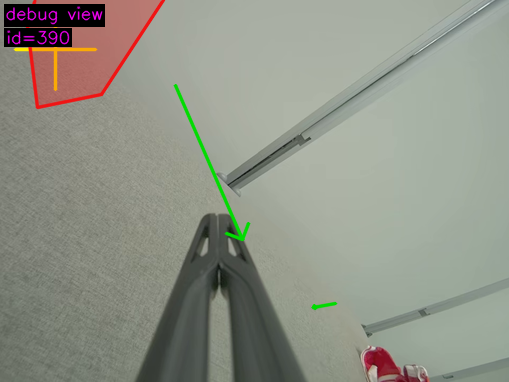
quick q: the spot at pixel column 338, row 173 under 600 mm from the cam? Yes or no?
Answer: No
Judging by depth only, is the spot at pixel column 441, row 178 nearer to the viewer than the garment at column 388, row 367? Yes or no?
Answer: No
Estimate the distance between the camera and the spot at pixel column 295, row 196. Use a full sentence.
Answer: The spot at pixel column 295, row 196 appears at a camera distance of 875 mm.
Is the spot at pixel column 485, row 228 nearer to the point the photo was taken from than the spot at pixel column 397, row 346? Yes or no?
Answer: Yes
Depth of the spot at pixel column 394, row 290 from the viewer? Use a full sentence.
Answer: Seen from the camera, the spot at pixel column 394, row 290 lies at a depth of 1144 mm.
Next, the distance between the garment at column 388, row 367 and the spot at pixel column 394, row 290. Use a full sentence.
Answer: Going straight from the garment at column 388, row 367 to the spot at pixel column 394, row 290 covers 714 mm.
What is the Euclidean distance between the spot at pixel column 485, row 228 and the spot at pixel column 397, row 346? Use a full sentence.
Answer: distance from the spot at pixel column 485, row 228 to the spot at pixel column 397, row 346 is roughly 779 mm
